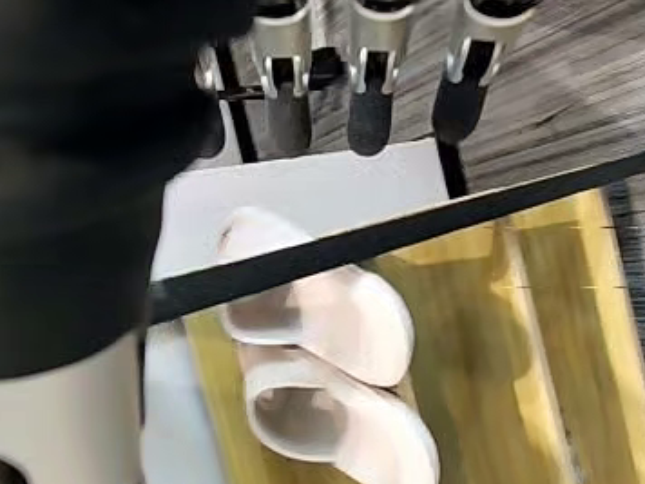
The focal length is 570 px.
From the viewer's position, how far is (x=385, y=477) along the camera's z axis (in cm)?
44.6

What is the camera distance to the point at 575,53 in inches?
29.91

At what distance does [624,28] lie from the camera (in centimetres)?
71.2

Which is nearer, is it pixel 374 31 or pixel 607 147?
pixel 374 31

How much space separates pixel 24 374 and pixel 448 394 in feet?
2.081

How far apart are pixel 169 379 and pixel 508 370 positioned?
0.346 m

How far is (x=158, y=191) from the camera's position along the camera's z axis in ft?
0.195

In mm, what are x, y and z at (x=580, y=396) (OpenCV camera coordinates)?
(315, 190, 730)

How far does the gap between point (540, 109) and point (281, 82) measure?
72.8cm

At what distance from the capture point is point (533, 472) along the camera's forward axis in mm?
590

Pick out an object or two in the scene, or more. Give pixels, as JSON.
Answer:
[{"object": "black bar", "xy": [435, 227]}]

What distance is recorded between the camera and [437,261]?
0.619 meters

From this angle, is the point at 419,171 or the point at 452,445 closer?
the point at 452,445

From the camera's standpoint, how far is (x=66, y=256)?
0.172ft

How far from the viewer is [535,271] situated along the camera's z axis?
738 millimetres

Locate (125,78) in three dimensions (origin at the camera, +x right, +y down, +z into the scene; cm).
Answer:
(-1.8, -1.5, 5.0)

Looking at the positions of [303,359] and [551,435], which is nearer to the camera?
[303,359]

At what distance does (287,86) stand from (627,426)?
697mm
